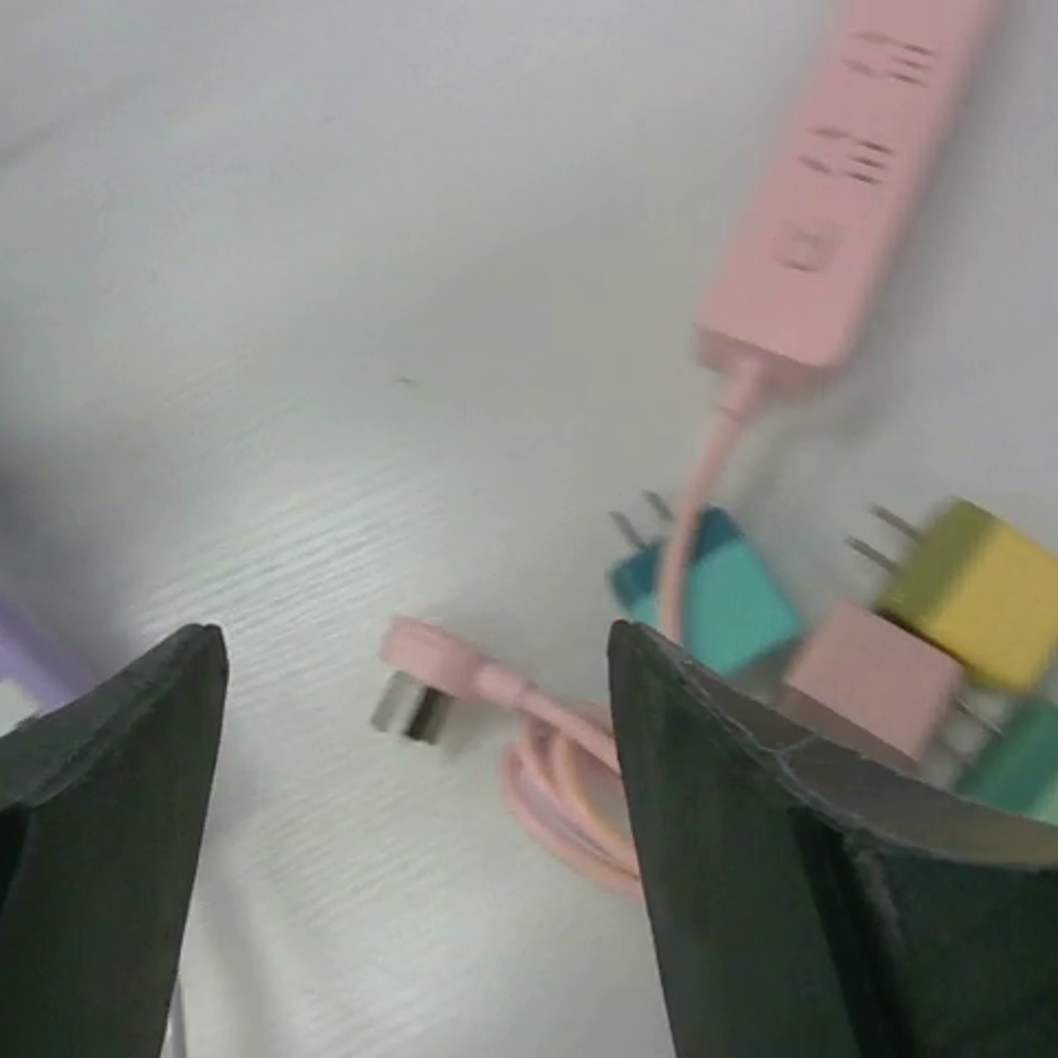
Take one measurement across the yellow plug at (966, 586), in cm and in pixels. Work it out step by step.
True size ≈ 4.0 cm
Opposite edges: (931, 639), (1006, 526)
Apparent size = sqrt((1006 - 931)^2 + (639 - 526)^2) = 136 px
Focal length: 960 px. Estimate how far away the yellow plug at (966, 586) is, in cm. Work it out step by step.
Distance = focal length * true size / apparent size = 960 * 4.0 / 136 = 28.2 cm
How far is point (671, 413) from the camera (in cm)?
32.9
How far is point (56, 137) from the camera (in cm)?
40.8
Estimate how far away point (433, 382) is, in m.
0.347
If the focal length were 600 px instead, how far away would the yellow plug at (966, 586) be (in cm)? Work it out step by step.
Distance = focal length * true size / apparent size = 600 * 4.0 / 136 = 17.6 cm
